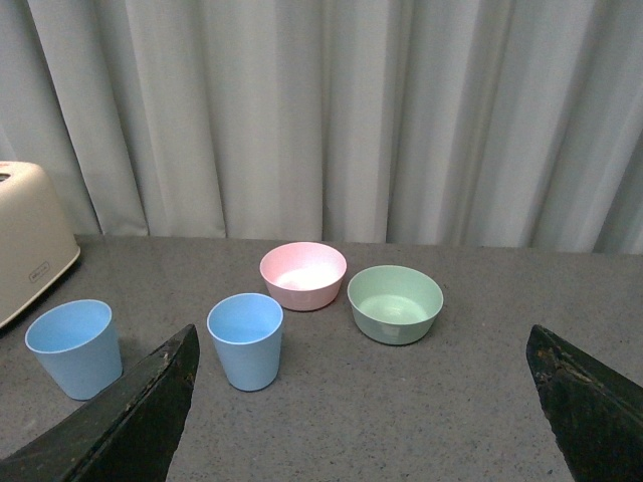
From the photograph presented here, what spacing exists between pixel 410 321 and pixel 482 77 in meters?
0.377

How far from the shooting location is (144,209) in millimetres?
718

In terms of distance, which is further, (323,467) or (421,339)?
(421,339)

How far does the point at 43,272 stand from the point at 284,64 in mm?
447

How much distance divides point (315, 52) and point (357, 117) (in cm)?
10.9

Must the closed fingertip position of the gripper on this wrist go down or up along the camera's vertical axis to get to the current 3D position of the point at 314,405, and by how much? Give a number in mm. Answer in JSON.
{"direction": "down", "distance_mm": 143}

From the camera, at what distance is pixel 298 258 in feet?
2.009

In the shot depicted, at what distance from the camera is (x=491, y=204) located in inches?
27.47

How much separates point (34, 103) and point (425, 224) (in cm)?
64.6

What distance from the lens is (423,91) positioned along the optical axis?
1.987 ft

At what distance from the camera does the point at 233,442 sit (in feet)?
1.236

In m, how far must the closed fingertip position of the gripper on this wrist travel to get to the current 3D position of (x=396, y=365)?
0.384

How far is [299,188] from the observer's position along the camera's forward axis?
0.656 metres

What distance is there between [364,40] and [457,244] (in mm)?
395

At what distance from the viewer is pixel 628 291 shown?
0.581 m

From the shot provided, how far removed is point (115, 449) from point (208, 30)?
602 mm

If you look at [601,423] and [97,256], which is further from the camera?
[97,256]

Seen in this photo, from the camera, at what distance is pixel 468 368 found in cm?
45.4

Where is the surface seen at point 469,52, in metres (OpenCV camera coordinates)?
(0.204, -0.268, 0.549)

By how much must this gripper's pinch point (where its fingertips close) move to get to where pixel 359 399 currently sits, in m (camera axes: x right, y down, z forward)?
(0.031, 0.139, 0.319)

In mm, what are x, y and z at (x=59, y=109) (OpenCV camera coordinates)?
(-404, -209, 610)

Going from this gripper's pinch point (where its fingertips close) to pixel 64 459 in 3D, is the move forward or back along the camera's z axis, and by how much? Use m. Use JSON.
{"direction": "back", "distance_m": 0.042}

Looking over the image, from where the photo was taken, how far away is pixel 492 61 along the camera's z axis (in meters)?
0.587

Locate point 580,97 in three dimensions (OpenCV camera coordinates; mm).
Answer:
(391, -224, 600)

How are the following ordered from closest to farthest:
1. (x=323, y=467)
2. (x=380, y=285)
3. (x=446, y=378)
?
1. (x=323, y=467)
2. (x=446, y=378)
3. (x=380, y=285)

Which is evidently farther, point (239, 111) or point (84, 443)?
point (239, 111)

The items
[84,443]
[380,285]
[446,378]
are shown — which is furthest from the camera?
[380,285]
